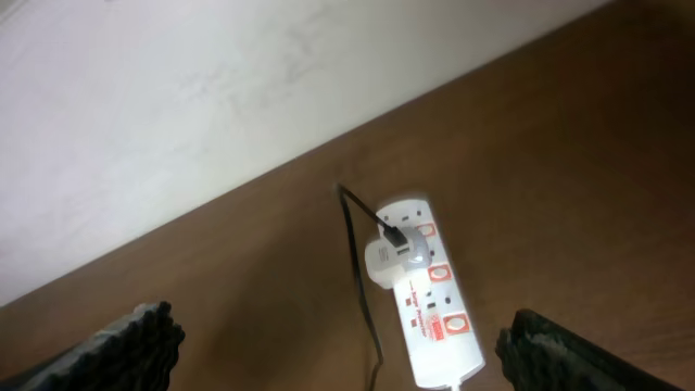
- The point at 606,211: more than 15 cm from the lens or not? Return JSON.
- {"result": true}
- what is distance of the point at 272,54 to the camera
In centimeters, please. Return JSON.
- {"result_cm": 46.4}
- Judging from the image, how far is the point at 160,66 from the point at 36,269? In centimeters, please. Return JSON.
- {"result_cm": 60.9}
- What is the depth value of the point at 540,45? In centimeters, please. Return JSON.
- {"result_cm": 49.5}
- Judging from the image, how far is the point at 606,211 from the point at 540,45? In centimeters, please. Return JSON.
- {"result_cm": 27.2}
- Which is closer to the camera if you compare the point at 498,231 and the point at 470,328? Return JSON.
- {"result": "point at 470,328"}
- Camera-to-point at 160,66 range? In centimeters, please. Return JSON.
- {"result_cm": 45.2}
